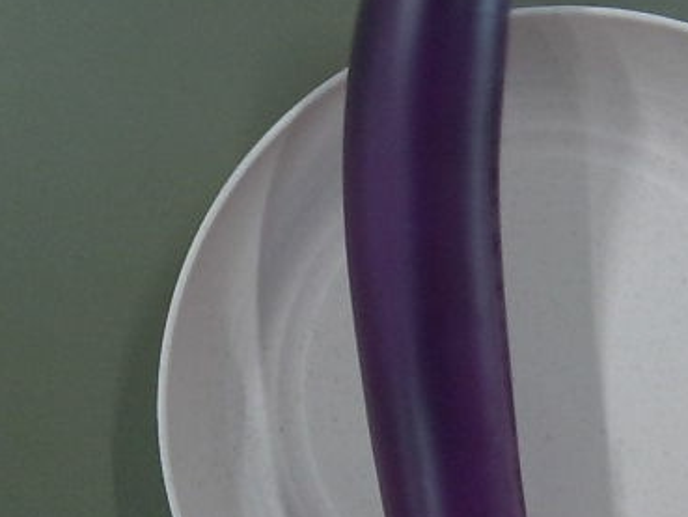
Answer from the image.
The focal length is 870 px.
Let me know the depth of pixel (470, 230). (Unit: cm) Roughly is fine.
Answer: Close to 22 centimeters.
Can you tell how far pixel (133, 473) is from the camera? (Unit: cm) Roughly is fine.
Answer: 28 centimeters or so.
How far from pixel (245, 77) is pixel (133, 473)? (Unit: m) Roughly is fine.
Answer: Somewhere around 0.13 meters.
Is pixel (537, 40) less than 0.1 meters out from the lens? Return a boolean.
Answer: False
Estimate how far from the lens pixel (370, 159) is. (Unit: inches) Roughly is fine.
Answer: About 9 inches.
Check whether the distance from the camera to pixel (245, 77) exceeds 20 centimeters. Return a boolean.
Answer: True
